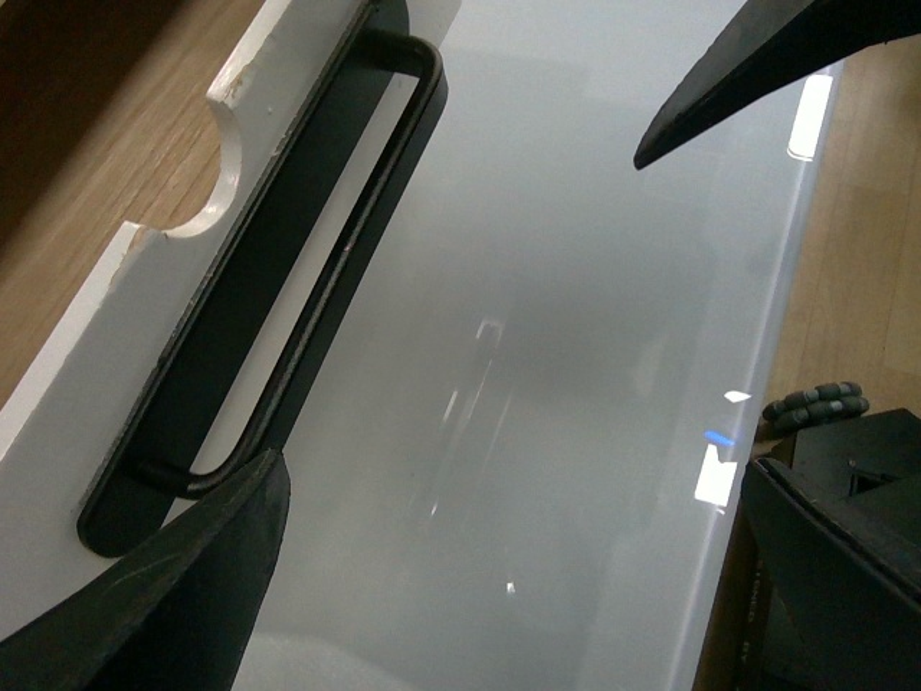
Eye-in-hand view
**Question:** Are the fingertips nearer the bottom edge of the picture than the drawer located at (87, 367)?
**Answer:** Yes.

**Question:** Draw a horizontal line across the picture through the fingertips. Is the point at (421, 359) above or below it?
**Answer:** The point at (421, 359) appears above the fingertips in the picture.

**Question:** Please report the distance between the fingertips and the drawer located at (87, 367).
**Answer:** I estimate 10.4 centimetres.

